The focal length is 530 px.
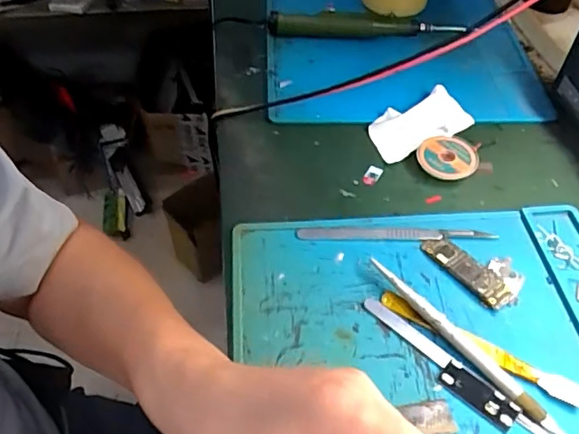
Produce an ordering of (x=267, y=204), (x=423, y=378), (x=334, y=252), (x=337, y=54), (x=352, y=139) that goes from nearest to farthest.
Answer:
(x=423, y=378)
(x=334, y=252)
(x=267, y=204)
(x=352, y=139)
(x=337, y=54)

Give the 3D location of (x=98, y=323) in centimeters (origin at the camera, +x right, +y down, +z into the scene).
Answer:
(-11.5, 6.4, 31.8)

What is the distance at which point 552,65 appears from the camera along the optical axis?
0.505 meters

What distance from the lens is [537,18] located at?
508 mm

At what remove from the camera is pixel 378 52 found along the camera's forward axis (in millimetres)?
521

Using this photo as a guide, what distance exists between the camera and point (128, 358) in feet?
0.905

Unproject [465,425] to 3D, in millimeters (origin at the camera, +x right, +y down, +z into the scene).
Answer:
(94, 111, 282)

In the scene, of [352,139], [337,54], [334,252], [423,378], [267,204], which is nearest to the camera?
[423,378]

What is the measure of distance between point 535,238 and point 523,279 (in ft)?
0.120

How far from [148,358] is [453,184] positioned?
9.84 inches

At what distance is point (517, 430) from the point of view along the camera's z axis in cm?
28.0

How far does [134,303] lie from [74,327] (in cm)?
5.6

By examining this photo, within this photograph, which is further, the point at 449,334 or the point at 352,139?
the point at 352,139

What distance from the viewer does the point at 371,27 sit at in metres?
0.514

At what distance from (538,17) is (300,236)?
34.2cm

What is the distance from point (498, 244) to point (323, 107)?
0.176 meters

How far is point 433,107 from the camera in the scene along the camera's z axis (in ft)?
1.432

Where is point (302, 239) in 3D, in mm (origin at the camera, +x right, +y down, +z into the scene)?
(9, 15, 360)

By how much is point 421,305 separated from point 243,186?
161 mm

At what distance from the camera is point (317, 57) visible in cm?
51.1

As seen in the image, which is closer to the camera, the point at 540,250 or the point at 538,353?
the point at 538,353

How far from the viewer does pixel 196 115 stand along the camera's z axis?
4.145ft

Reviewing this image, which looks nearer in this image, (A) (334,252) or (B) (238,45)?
(A) (334,252)
